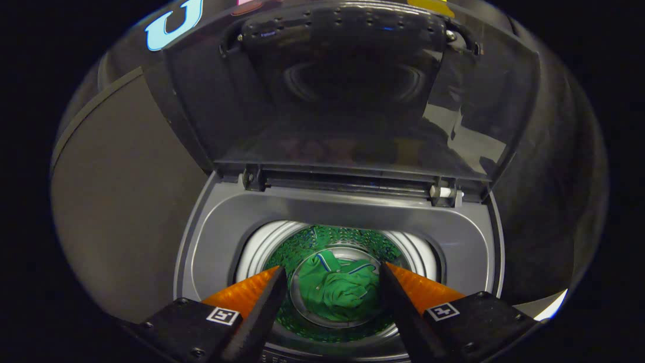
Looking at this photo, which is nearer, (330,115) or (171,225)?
(330,115)

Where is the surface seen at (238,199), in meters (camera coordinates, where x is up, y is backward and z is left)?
(-0.027, -0.245, 0.115)

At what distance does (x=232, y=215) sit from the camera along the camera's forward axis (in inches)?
10.00

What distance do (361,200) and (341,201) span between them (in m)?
0.023

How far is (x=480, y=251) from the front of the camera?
0.153 meters

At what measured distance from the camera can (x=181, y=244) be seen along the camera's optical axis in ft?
0.622

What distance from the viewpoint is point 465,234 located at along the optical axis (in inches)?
7.10

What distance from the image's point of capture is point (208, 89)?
15.2cm

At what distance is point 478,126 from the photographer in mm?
126

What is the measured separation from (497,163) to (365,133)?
0.157 meters

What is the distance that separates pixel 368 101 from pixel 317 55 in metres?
0.059

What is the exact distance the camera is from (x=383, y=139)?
0.549 ft

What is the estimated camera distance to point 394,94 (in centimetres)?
13.0

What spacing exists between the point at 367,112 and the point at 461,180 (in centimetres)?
13.9

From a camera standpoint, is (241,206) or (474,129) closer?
(474,129)

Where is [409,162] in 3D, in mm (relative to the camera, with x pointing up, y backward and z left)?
(22, -181, -87)
